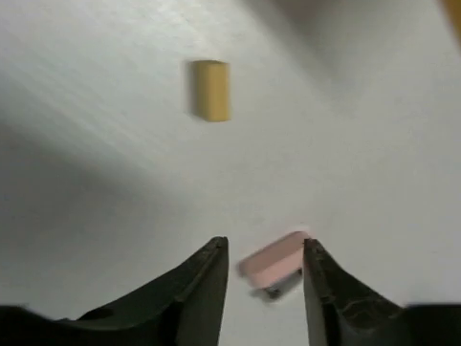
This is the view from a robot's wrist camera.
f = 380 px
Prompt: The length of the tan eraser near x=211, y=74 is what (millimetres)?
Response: 33

